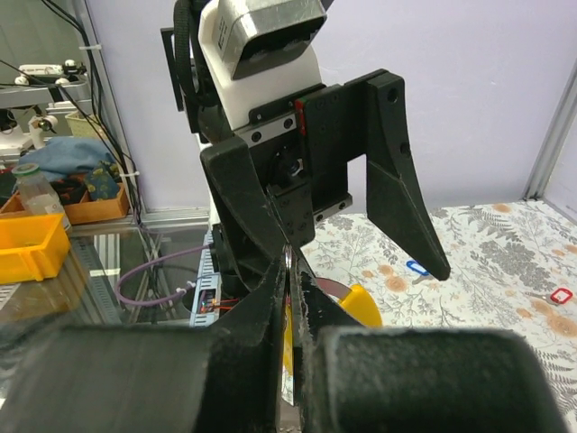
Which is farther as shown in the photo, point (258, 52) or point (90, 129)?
point (90, 129)

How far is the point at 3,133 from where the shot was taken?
1.135 meters

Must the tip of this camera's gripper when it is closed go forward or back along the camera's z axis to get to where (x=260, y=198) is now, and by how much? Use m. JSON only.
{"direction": "forward", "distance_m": 0.028}

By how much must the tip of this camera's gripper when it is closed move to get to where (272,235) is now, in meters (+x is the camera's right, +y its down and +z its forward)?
(-0.009, -0.011, 0.033)

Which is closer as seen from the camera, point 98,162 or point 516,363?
point 516,363

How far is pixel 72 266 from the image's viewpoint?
0.701m

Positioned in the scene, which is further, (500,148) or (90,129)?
(90,129)

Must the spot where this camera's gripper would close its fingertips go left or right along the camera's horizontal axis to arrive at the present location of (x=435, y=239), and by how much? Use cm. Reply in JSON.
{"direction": "right", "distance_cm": 8.5}

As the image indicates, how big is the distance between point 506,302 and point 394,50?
0.530 meters

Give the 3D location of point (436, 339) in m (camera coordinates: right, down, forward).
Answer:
(0.014, 0.011, 0.033)

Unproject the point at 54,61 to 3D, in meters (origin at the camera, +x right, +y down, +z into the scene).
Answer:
(-1.351, -0.905, 1.987)

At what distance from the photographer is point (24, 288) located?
652 mm

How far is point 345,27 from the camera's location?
69.1 cm

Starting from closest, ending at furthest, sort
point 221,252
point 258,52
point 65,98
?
point 258,52
point 221,252
point 65,98

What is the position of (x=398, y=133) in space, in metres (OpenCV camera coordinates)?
(0.061, -0.050, 0.203)

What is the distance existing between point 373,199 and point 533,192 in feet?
3.007

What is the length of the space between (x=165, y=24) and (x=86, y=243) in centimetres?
48.1

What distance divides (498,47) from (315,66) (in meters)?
0.739

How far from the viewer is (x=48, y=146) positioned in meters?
0.948

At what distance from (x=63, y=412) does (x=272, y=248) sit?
0.153m

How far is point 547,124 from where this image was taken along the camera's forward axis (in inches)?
33.34

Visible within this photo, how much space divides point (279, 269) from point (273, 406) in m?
0.065

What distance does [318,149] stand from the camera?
20.7 cm

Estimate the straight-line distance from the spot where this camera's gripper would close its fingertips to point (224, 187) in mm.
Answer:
49

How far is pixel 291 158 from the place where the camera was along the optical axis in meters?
0.216

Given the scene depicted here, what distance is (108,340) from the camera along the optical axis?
3.4 centimetres

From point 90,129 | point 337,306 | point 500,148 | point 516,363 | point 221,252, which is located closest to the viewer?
point 516,363
